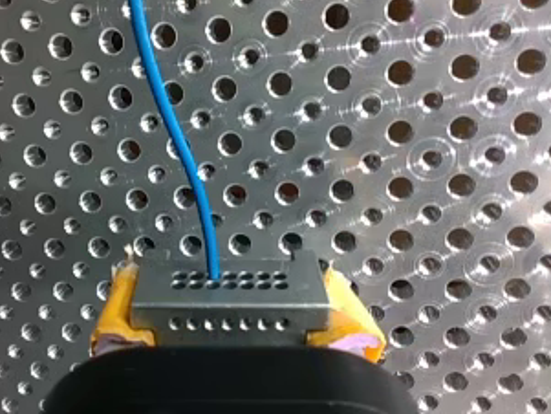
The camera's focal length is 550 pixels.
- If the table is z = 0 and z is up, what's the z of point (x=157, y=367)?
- 132 millimetres
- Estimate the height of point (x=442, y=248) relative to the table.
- 0 millimetres
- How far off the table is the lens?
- 199 millimetres
